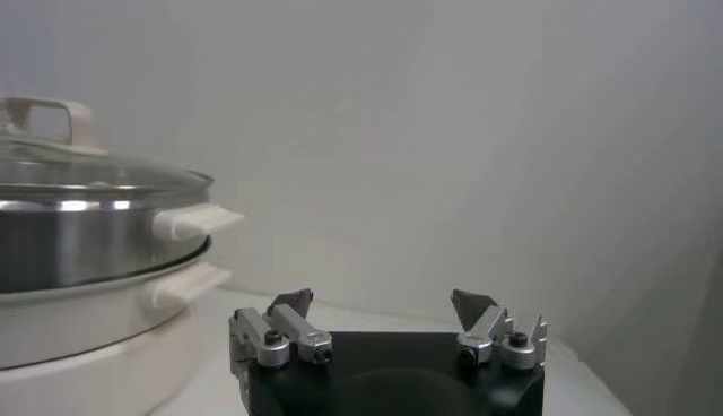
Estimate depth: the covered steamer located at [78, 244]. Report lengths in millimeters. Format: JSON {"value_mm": 263}
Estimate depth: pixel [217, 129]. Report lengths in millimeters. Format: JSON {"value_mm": 645}
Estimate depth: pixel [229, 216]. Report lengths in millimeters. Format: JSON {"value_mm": 362}
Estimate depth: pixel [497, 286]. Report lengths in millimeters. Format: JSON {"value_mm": 636}
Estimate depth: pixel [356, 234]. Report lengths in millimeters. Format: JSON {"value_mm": 647}
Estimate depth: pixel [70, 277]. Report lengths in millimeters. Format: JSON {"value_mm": 263}
